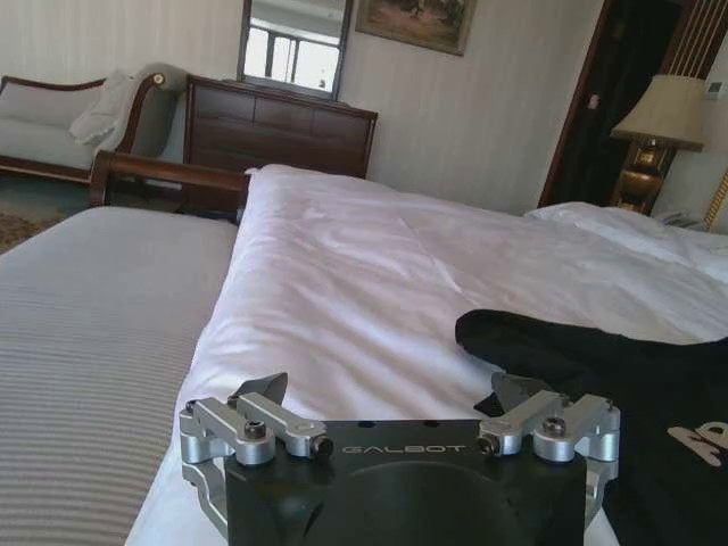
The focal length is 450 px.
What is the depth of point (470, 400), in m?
0.39
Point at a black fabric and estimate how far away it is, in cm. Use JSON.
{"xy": [668, 495], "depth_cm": 31.0}
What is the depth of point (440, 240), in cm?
90.1
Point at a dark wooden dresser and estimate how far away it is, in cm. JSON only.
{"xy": [243, 125], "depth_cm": 272.5}
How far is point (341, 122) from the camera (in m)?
2.81
